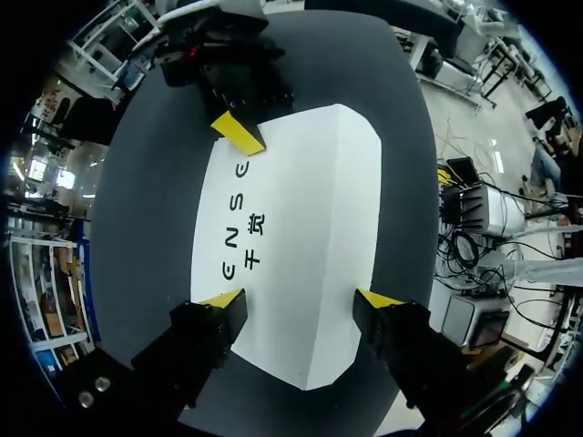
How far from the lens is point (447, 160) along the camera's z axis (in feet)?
2.841

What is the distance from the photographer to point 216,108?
0.097 metres

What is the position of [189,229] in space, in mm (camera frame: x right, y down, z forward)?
(-142, 6, 219)

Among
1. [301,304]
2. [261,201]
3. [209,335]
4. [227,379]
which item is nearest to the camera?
[209,335]

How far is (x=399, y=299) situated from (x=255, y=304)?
15.4 centimetres

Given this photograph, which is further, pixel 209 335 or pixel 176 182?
pixel 176 182

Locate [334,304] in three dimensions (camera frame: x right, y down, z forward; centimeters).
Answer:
(2.0, 4.7, 10.5)

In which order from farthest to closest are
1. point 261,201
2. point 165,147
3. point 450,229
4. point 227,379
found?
point 450,229
point 165,147
point 227,379
point 261,201

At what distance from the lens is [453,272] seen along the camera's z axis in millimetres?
724

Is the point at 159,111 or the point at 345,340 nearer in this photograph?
the point at 345,340

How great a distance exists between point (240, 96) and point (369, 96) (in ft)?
0.644

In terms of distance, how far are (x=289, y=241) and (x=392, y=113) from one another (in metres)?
0.223

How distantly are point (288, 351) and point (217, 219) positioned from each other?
120 mm

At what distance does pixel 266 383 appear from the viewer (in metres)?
0.187

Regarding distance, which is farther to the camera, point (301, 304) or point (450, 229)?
point (450, 229)

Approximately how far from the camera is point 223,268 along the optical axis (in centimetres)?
14.4

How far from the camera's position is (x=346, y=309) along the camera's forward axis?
0.112 m

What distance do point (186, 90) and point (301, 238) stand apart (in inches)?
14.92

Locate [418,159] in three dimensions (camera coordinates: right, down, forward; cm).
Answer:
(14.5, -8.0, 19.2)

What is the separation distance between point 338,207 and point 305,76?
24.6cm

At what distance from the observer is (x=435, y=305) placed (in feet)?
2.452

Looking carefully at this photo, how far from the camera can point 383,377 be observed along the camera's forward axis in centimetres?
16.9

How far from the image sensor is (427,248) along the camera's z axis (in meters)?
0.181
